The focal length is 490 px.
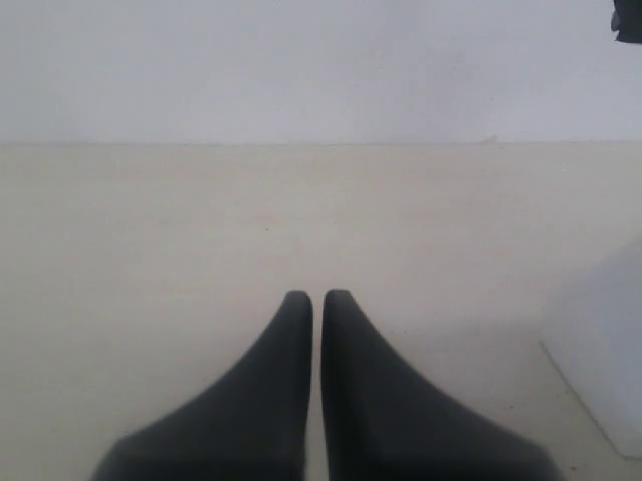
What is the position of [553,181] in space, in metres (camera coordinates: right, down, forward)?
(0.300, -0.047, 0.638)

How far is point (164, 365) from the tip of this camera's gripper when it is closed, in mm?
273

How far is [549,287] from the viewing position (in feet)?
1.472

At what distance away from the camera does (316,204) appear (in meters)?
0.569

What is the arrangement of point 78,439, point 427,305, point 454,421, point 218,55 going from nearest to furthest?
point 454,421
point 78,439
point 427,305
point 218,55

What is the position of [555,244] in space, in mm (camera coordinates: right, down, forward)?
(243, 27, 512)

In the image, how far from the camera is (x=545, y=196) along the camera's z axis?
0.602 meters

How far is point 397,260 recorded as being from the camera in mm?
479

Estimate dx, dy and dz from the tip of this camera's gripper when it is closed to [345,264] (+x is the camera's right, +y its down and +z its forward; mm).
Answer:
(24, 12, 351)

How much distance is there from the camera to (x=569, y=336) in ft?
1.151

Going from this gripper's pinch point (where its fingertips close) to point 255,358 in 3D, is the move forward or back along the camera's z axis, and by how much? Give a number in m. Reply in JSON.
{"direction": "back", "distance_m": 0.036}

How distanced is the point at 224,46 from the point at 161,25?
0.079 metres

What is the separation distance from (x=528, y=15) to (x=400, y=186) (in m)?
0.276

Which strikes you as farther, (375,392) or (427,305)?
(427,305)

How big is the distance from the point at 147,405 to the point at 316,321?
0.266 m

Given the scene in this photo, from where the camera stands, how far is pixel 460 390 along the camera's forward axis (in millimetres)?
346

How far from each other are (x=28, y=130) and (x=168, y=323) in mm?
457

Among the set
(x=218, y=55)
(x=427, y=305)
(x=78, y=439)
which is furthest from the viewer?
(x=218, y=55)

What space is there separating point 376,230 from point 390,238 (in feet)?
0.065

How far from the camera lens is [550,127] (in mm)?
737

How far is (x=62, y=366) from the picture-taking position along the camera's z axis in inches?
13.94

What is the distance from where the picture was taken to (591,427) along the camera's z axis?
323 mm

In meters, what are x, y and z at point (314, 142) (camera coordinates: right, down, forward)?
(-0.007, -0.111, 0.724)

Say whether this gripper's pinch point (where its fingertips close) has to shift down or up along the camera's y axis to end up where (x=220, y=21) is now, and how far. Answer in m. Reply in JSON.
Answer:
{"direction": "up", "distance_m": 0.276}

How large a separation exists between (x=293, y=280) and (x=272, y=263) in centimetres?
3.3

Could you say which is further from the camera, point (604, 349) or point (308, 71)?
point (308, 71)

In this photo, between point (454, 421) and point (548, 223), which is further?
point (548, 223)
